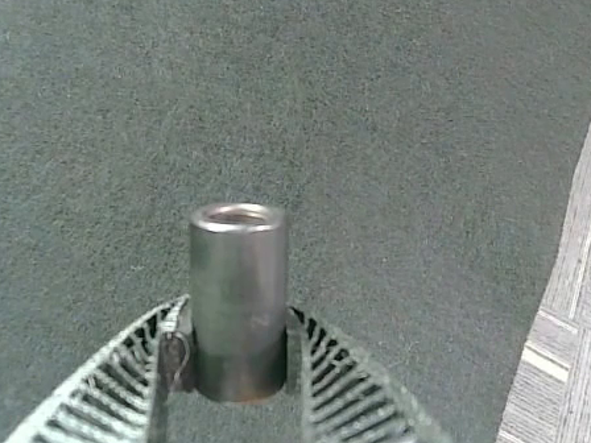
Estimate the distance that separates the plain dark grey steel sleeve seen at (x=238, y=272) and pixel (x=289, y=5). About 17.6 cm apart.
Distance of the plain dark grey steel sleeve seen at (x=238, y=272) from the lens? It's 11.5 cm away.
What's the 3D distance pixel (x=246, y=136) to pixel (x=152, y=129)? approx 3.4 cm
